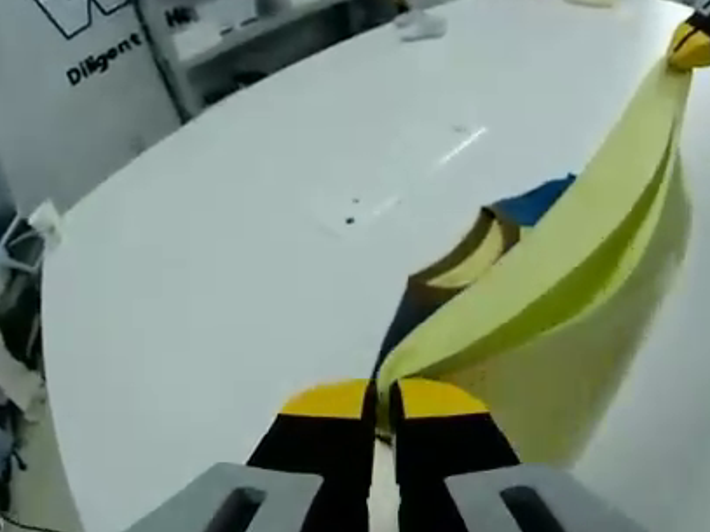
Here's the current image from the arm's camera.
Is point column 241, row 34 or is point column 470, row 185 the farther one from the camera?
1: point column 470, row 185
2: point column 241, row 34

2

Distance between point column 470, row 185 and point column 171, row 129 please
1: 468.2 cm
2: 236.3 cm

2

Could you work out the distance between point column 402, row 238 and point column 583, row 129?
1: 154.2 cm
2: 33.3 cm
3: 71.7 cm

2

What's the depth of point column 266, row 318 in this frame?
1: 12.8 cm
2: 37.3 cm
3: 21.8 cm

2

Point column 150, row 286 closer than point column 171, row 129?
1: Yes
2: No

1

How far back from the lens is point column 402, row 238?
1: 40.0 cm
2: 85.8 cm

1

